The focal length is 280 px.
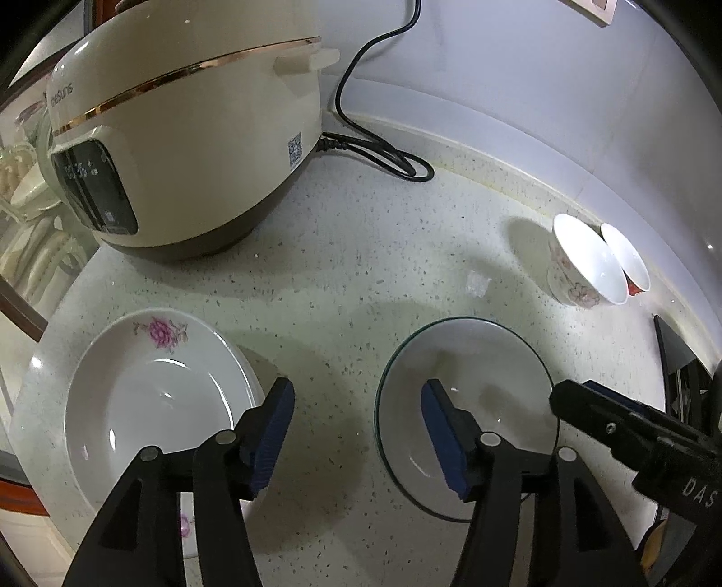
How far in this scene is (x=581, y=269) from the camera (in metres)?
0.226

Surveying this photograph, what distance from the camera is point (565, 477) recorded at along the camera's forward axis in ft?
0.161

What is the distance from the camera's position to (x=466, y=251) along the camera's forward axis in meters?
0.224

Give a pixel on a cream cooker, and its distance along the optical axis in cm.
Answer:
(190, 136), 10.1 cm

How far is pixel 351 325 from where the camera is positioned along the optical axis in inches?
6.82

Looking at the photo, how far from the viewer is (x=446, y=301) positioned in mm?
193

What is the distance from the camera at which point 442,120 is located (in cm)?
26.6

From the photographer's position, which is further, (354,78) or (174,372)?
(354,78)

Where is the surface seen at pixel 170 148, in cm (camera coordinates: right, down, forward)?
(-9.5, -8.0, 9.8)

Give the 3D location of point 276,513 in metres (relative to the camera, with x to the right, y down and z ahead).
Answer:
(-0.043, 0.105, 0.109)

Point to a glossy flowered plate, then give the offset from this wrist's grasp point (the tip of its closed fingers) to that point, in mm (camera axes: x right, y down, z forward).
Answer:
[149, 398], offset (-125, 19, -7)

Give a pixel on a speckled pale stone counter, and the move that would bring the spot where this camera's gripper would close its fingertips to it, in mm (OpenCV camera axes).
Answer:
(361,253), offset (2, -76, 77)

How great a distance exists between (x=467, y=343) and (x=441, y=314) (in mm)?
51

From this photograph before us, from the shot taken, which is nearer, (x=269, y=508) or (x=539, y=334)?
(x=269, y=508)

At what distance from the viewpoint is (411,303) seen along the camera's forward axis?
188mm

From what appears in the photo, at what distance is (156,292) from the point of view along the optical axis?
0.551 ft

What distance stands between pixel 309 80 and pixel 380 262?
0.151 m

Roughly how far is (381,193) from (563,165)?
247mm

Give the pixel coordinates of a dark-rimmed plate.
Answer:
(474,361)

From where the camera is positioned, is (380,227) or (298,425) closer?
(298,425)

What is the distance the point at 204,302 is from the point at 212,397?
0.234 feet
